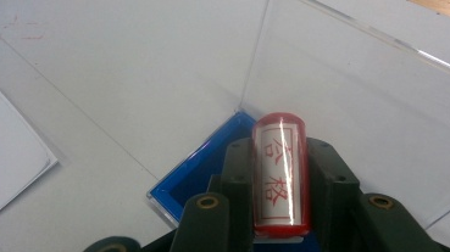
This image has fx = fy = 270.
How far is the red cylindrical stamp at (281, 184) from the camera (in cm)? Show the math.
Actual size: about 4.4 cm
Edge pixels: (280, 113), (282, 236)
Size in the image = sqrt((282 - 280)^2 + (236 - 113)^2) = 123 px
Distance = focal length * actual size / size in the image = 270 * 4.4 / 123 = 9.7 cm
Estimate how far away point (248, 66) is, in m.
0.232
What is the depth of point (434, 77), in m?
0.225
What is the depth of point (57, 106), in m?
0.214
